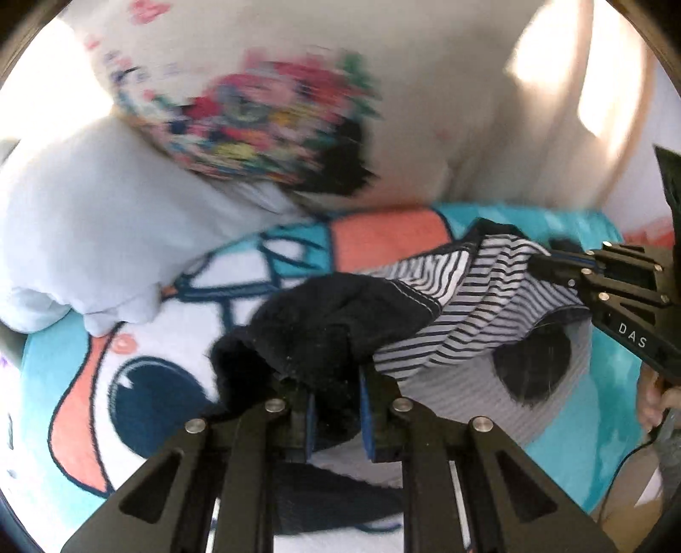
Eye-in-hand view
Does pixel (351, 285) appear deeper in the image than pixel (194, 209)?

no

At what distance from the camera does pixel (177, 259) appear? A rough figure will do.

That's 201 mm.

What's the distance between pixel (214, 101) and pixel (214, 95)? A rough figure will do.

Roughly 5 mm.

From the camera, how far is pixel (340, 108)? A rough figure will do.

The camera is 142 mm from pixel (340, 108).

